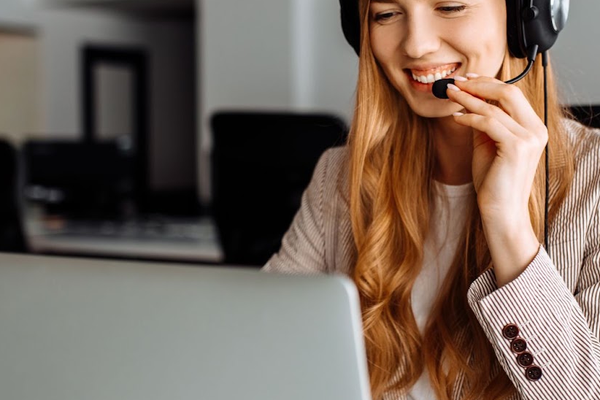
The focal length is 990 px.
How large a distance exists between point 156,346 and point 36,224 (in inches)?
171

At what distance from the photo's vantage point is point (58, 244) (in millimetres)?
4011

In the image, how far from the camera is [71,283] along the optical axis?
634 millimetres

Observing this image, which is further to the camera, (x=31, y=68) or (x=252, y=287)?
(x=31, y=68)

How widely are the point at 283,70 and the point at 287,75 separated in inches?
1.8

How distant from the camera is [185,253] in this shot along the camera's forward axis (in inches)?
144

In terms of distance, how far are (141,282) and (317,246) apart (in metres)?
0.72

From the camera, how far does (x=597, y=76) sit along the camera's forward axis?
19.1 feet

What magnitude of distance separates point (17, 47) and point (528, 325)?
333 inches

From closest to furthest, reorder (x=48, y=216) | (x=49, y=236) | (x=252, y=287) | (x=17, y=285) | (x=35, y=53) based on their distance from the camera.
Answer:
(x=252, y=287) → (x=17, y=285) → (x=49, y=236) → (x=48, y=216) → (x=35, y=53)

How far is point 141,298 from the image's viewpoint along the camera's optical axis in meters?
0.60

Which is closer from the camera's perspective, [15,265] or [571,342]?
[15,265]

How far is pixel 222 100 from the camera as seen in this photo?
731cm

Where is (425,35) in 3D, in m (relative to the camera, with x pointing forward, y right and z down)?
(1.08, 0.14, -0.18)

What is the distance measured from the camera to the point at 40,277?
0.65 metres

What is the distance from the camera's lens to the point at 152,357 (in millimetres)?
607

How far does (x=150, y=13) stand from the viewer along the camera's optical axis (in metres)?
9.46

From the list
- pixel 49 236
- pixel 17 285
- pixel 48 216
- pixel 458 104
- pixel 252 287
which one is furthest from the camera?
pixel 48 216

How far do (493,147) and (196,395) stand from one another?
552 mm

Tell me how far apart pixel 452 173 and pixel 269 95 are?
19.4 feet

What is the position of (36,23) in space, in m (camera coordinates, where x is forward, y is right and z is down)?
(8.48, -2.23, -1.49)

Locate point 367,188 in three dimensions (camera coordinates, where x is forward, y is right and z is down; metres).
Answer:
(1.23, 0.08, -0.01)

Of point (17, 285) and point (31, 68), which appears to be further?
point (31, 68)
